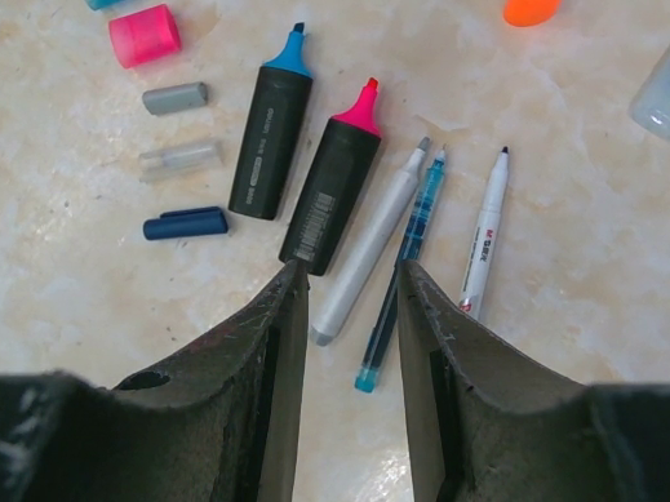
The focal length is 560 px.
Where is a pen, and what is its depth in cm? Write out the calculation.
Pixel: (434, 174)
Opposite edges: (363, 391), (442, 150)
Span in pixels = sqrt((442 - 363)^2 + (391 - 150)^2) = 254 px
Actual span: about 12.1 cm
Depth = focal length * actual span / span in pixels = 560 * 12.1 / 254 = 26.7 cm
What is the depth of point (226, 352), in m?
0.086
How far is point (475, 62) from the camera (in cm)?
28.0
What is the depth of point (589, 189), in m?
0.269
